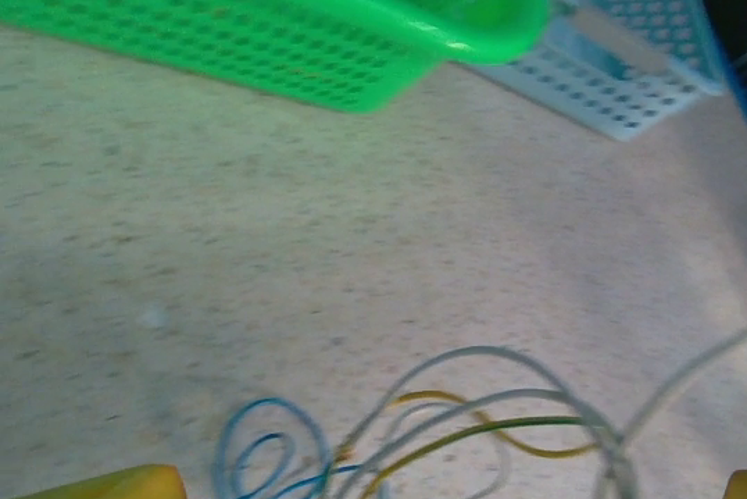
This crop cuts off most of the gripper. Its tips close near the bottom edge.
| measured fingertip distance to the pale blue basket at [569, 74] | 33.3 cm |
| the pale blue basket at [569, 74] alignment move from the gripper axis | 7.6 cm to the right and 4.3 cm up |
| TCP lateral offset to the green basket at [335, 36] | 4.7 cm to the left |
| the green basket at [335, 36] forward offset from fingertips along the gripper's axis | 16.8 cm |
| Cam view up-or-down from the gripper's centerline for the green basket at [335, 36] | up |
